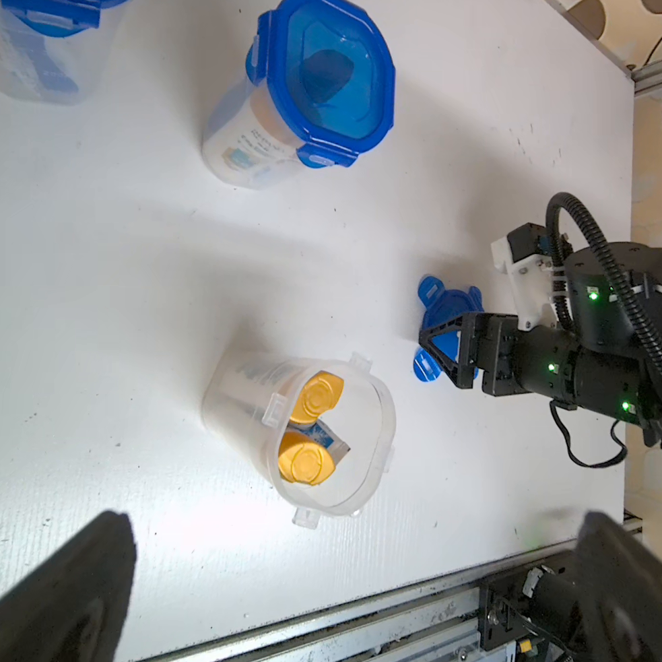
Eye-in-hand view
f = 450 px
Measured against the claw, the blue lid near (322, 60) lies left.
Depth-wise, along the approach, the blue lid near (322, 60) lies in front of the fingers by 8.3 in.
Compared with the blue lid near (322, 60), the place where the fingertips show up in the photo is lower.
